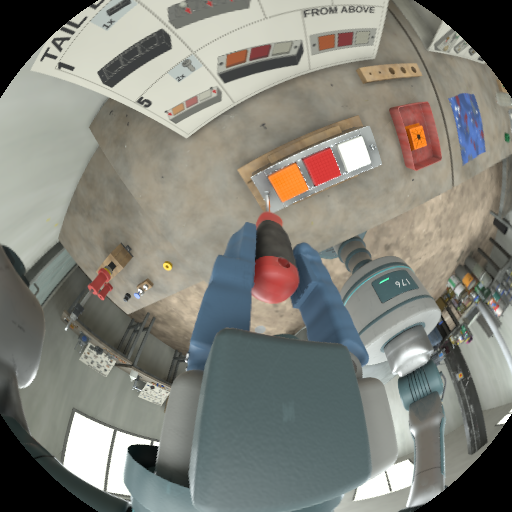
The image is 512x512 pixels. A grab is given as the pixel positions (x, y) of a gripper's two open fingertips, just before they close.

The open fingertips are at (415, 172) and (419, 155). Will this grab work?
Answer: Yes

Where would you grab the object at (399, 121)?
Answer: [[420, 152], [425, 170]]

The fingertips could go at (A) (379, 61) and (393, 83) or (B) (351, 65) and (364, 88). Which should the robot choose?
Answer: A

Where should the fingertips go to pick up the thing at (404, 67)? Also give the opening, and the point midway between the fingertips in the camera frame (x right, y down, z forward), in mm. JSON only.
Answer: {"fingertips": [[385, 61], [396, 83]], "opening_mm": 54, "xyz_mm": [273, -371, 148]}

